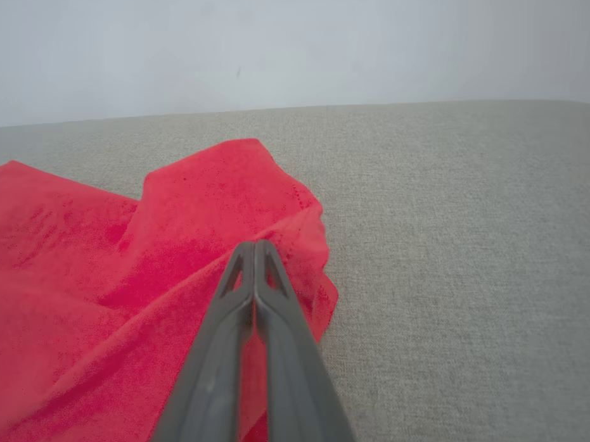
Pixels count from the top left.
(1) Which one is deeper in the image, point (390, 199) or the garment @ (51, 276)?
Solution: Point (390, 199)
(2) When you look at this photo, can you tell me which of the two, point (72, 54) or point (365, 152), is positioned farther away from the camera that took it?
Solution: Point (72, 54)
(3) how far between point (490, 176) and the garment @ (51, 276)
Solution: 30.9 centimetres
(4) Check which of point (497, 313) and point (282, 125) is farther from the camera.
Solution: Point (282, 125)
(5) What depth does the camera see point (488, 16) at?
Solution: 44.0 centimetres
